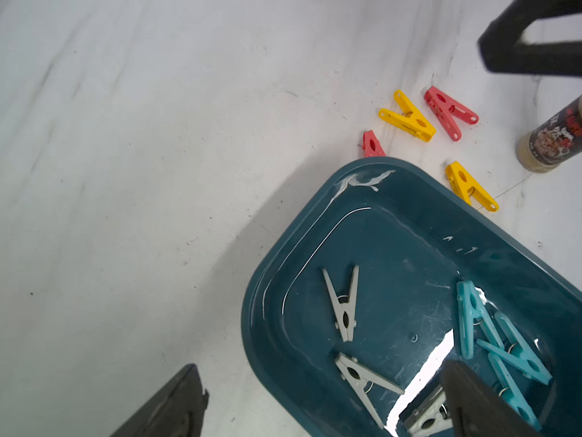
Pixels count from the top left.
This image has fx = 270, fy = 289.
Lining my fingers up with the grey clothespin @ x=425, y=417 takes a sideways move of 0.083 meters to the right.
The photo places the grey clothespin @ x=425, y=417 at a depth of 0.201 meters.
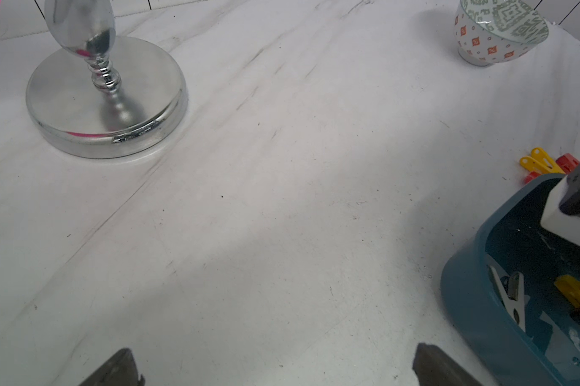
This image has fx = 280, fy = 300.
Lining my fingers up with the red peg @ x=566, y=159 takes a sideways move of 0.337 meters to the right.
The photo places the red peg @ x=566, y=159 at a depth of 0.319 meters.
